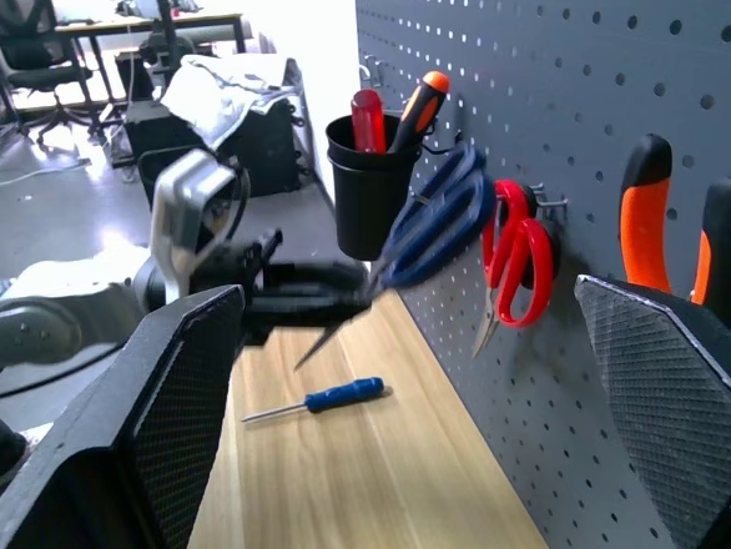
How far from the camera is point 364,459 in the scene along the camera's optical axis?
0.466m

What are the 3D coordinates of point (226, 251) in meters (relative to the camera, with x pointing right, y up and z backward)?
(-0.088, 0.015, -0.312)

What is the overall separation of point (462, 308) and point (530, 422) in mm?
135

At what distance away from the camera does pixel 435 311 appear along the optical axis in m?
0.563

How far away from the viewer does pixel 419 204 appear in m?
0.279

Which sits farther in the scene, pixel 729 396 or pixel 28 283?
pixel 28 283

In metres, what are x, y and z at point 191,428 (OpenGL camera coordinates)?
(-0.026, -0.023, -0.074)

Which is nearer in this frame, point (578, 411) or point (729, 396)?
point (729, 396)

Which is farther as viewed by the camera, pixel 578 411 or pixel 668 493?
pixel 578 411

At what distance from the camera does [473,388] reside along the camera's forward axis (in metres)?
0.493

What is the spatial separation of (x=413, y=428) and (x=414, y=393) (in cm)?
4.8

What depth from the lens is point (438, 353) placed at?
571 millimetres

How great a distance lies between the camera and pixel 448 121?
0.436 meters

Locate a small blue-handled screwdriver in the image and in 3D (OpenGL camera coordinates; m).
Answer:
(333, 397), at (-0.034, -0.129, -0.523)

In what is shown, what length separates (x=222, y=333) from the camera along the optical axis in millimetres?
91

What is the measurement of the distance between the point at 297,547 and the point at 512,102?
37.5 cm

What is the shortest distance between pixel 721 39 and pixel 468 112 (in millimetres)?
225

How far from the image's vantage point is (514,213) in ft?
0.928
